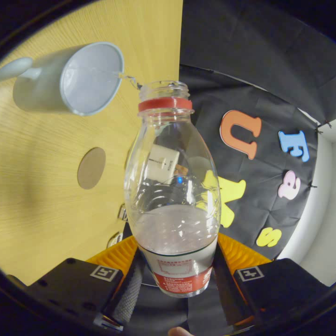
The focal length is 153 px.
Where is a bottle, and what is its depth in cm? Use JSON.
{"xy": [172, 186], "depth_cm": 8.2}
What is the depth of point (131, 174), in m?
0.089
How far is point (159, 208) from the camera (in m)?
0.084
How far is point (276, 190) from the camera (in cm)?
96.1
